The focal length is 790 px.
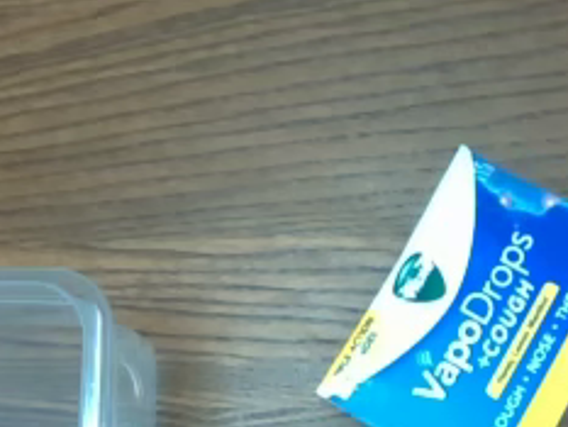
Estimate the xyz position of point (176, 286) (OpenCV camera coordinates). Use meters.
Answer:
(-0.047, 0.032, 0.346)

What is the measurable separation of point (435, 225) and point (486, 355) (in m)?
0.05

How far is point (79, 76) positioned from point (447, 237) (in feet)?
0.63

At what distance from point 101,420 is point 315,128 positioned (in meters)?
0.17

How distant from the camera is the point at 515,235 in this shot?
0.30 m

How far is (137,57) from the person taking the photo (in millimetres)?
377

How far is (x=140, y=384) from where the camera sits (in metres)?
0.32

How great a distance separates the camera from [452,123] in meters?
0.35

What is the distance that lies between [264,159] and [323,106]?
36 millimetres

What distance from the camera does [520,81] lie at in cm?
35.0

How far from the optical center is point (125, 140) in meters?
0.37

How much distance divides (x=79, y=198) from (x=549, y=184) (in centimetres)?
20.7

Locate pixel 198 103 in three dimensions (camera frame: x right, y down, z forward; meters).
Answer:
(-0.040, -0.051, 0.367)

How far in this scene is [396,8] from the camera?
1.203 ft

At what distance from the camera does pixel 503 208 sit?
1.010ft

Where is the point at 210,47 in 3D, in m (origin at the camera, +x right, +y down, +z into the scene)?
(-0.035, -0.078, 0.373)

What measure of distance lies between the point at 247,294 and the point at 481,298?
3.90 inches

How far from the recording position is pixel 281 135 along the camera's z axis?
0.36 meters
